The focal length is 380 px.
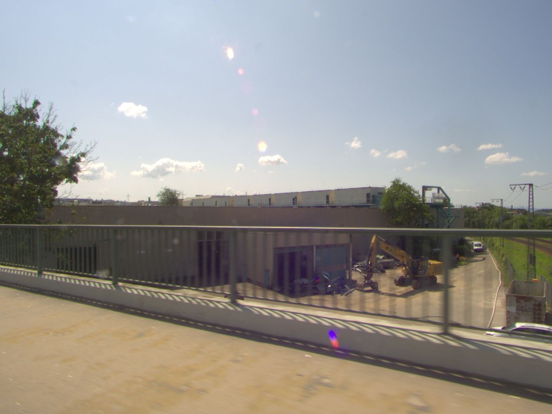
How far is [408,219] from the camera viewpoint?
63839mm

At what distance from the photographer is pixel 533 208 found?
46818 millimetres

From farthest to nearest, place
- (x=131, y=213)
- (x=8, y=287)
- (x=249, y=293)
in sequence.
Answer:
(x=131, y=213) > (x=249, y=293) > (x=8, y=287)

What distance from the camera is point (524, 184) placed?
4753cm

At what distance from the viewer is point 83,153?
20.0 meters

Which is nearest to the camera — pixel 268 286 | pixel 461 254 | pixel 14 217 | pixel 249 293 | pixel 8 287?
pixel 8 287

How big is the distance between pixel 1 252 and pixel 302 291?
35.4 m

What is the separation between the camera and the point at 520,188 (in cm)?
4763

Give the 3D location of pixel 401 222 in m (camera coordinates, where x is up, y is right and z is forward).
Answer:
(-2.60, 22.23, 66.14)

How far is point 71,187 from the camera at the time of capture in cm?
1862

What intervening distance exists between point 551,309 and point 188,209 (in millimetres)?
40678

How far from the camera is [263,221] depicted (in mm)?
55804

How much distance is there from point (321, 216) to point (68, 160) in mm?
46488

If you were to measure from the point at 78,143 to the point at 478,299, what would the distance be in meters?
37.7

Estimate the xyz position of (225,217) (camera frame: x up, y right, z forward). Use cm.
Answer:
(-146, -694, 5266)

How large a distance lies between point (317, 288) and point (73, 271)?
36.5 metres

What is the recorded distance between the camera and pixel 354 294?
40536mm

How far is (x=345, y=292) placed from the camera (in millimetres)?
41032

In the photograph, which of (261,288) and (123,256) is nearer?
(123,256)

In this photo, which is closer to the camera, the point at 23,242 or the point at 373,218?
the point at 23,242

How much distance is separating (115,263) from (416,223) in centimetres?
6578

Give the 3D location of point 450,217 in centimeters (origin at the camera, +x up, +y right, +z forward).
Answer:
(-207, 3656, 7749)

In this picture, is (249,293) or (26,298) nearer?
(26,298)
